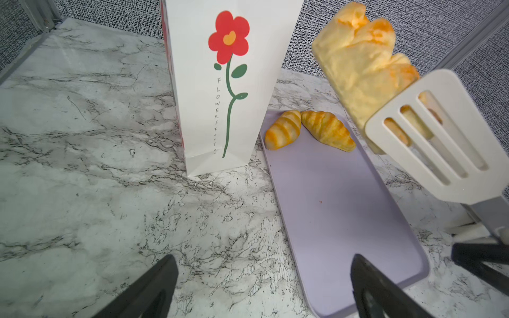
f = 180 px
Determine the left-right offset of the striped golden croissant at pixel [326, 127] from the fingertips. Roughly is fine.
150 millimetres right
left or right of the jaws: the lavender tray at pixel [343, 217]
Right
How far is the striped golden croissant at pixel [326, 127] from where the picture was taken? Roughly is fine.
403 millimetres
Estimate how much forward motion is left before the fingertips draw even with the lavender tray at pixel [343, 217]. Roughly is fine.
196 millimetres
